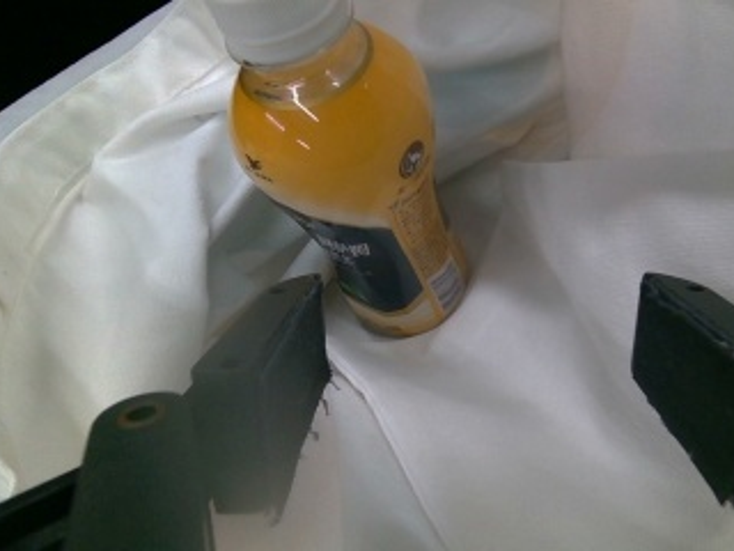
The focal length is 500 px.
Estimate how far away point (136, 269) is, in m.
0.18
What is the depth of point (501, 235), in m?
0.24
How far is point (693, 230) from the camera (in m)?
0.13
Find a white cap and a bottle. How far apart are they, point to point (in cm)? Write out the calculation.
White cap: pixel (278, 30), depth ≈ 10.8 cm
Bottle: pixel (331, 125), depth ≈ 12.8 cm
Offset in the image plane ≈ 1.7 cm
Depth offset = 12.8 − 10.8 = 2.0 cm
Distance = √(offset in the image plane² + depth offset²) = √(1.7² + 2.0²) = 2.6 cm
